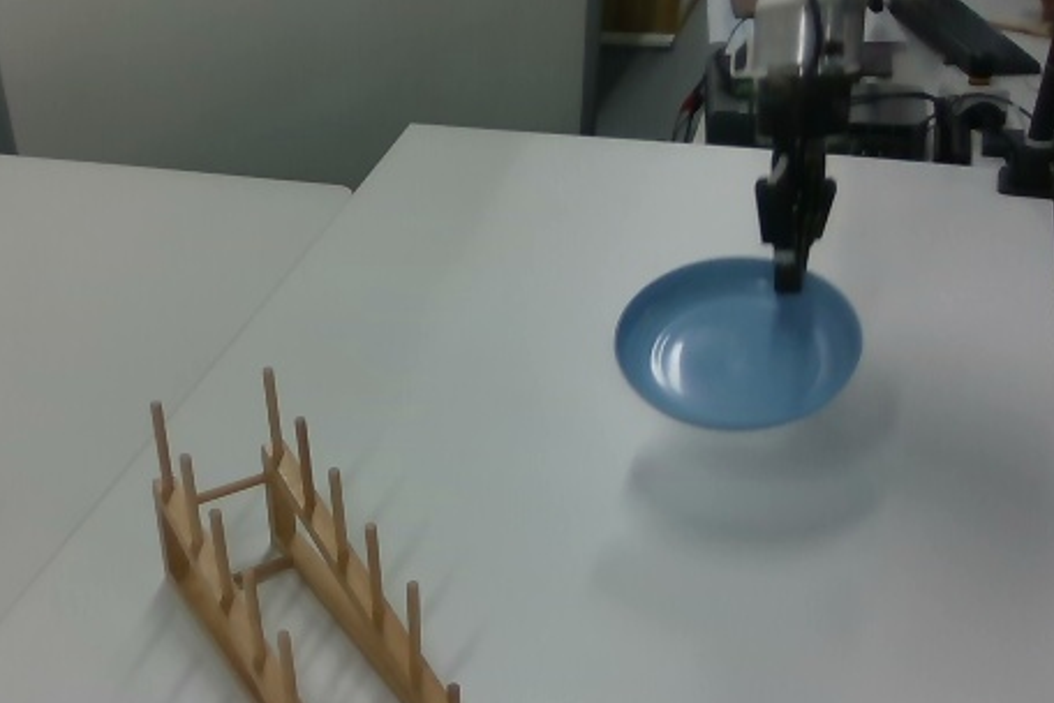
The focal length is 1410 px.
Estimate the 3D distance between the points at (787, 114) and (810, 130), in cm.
2.3
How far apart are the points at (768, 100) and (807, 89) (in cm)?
3.4
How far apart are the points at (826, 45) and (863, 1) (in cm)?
5.0
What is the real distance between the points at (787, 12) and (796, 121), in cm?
8.6
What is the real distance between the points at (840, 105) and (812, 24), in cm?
7.1
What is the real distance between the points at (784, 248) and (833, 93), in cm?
13.0
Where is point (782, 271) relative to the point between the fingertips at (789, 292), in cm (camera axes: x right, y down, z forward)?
-1.1, -1.5, -1.6
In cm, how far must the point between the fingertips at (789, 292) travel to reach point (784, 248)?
4.3
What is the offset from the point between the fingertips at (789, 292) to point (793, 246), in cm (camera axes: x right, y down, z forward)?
-0.5, -3.5, -2.7
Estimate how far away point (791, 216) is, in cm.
117.4
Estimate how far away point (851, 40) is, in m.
1.149
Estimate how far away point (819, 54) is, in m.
1.145
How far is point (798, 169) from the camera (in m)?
1.176
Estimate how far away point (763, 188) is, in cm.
116.6
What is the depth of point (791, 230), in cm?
117.9
